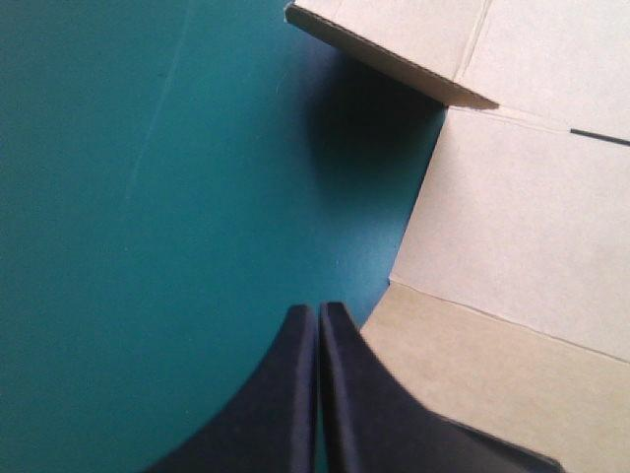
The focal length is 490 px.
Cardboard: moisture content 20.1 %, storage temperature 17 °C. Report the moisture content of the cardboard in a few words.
20.1 %

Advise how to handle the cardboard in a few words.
Grip gently and avoid crushing it.

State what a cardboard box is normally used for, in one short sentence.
It is used for storing or shipping things.

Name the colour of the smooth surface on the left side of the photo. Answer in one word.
Teal

The spot at pixel (564, 286) — depth (inches)?
8.1in

Depth reading at the teal-green cover seen at (149, 197) (inches)?
10.2in

